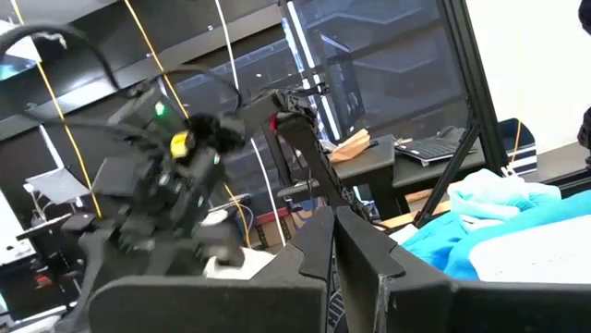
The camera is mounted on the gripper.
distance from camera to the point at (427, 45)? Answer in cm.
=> The estimated depth of the point at (427, 45) from the camera is 298.4 cm.
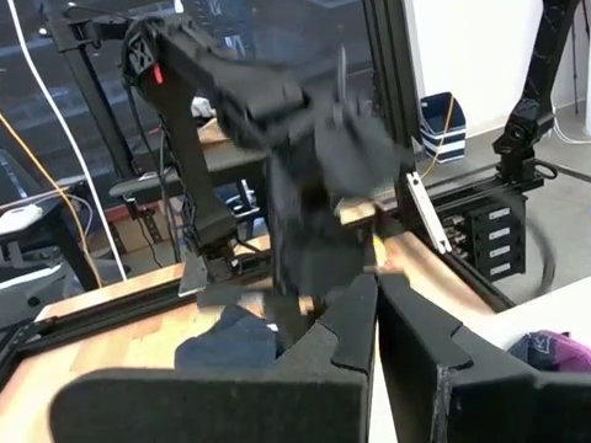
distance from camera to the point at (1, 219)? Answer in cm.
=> The estimated depth of the point at (1, 219) from the camera is 193.6 cm.
